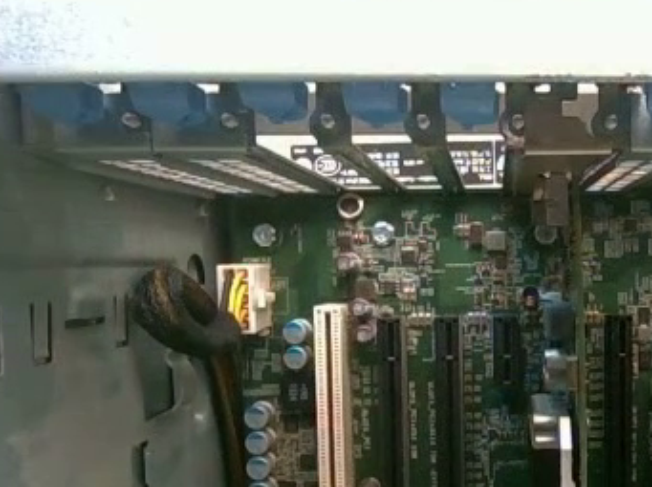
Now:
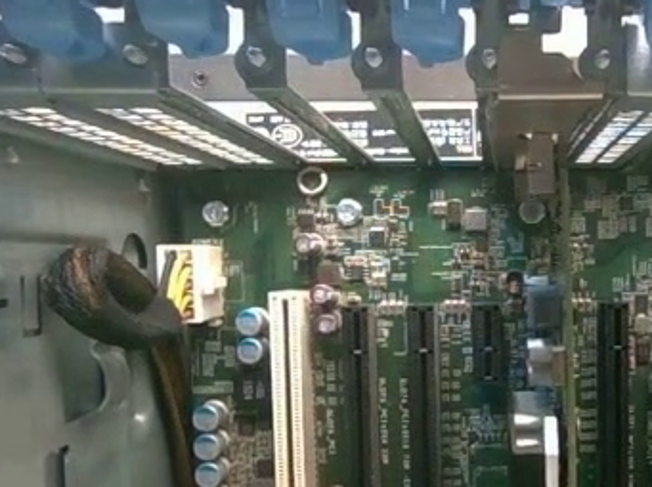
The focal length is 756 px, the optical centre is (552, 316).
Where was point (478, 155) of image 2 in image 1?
[498, 183]
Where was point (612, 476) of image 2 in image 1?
[617, 470]
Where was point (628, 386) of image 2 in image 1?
[631, 389]
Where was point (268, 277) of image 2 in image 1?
[311, 292]
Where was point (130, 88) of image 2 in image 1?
[224, 147]
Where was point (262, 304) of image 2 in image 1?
[306, 316]
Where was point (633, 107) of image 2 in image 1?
[636, 158]
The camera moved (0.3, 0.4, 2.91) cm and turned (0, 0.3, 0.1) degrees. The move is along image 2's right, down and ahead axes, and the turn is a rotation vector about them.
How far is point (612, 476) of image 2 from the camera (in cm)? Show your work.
Same point in image 1: (617, 470)
Lens distortion: small
Corrected for the turn = (617, 470) rotated by (0, -0.3, -0.1) degrees = (613, 470)
Parallax in y = 470 - 476 = -6 px, too small to triangulate
Depth ≈ 25.0 cm
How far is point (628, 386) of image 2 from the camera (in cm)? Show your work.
Same point in image 1: (631, 389)
Lens distortion: small
Corrected for the turn = (631, 389) rotated by (0, -0.3, -0.1) degrees = (627, 389)
Parallax in y = 389 - 386 = 3 px, too small to triangulate
Depth ≈ 24.5 cm
